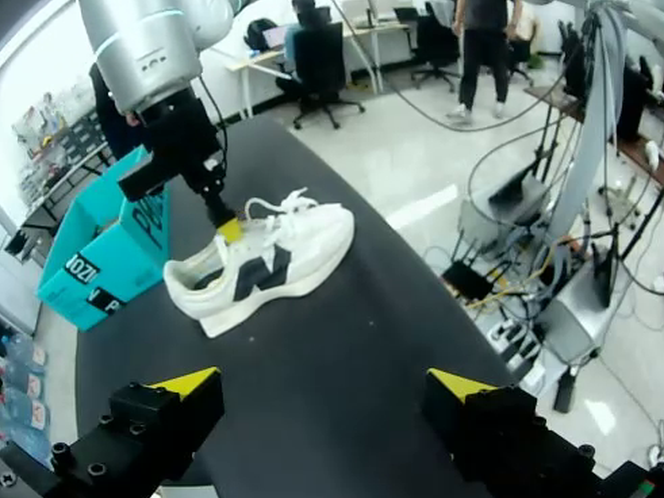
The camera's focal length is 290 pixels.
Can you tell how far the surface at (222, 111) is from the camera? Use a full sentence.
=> The camera's distance to the surface at (222, 111) comes out to 2.82 meters.
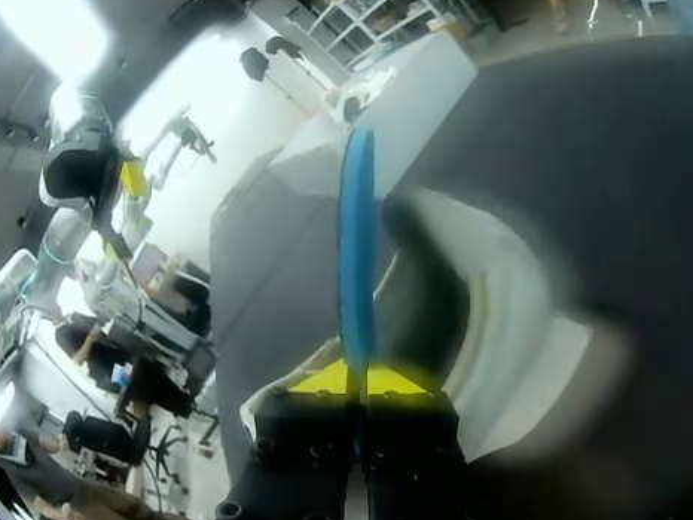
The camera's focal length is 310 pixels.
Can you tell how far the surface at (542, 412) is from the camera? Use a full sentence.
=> The camera's distance to the surface at (542, 412) comes out to 0.13 meters.
